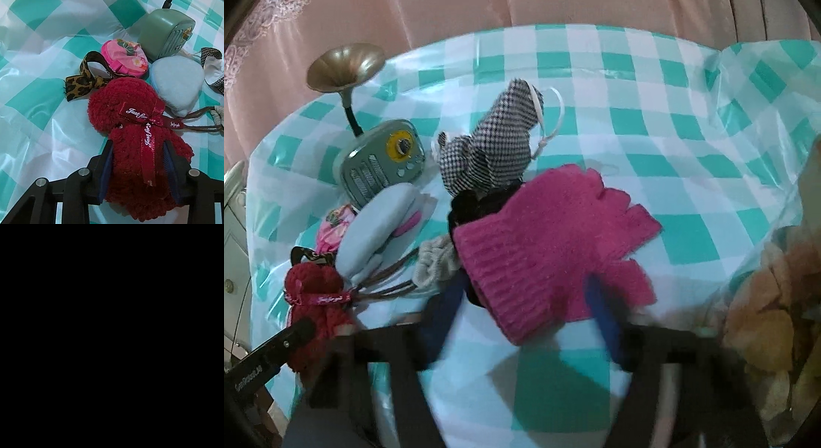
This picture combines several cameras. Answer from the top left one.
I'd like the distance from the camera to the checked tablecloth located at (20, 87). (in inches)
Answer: Maybe 5.7 inches.
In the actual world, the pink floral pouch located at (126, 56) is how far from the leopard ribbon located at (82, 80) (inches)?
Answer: About 3.2 inches apart.
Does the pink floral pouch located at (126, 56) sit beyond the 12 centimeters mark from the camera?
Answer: yep
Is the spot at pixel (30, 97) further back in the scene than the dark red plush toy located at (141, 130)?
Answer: yep
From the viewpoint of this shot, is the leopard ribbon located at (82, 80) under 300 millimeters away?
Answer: yep
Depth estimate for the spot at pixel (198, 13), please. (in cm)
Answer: Its depth is about 30.3 centimeters.
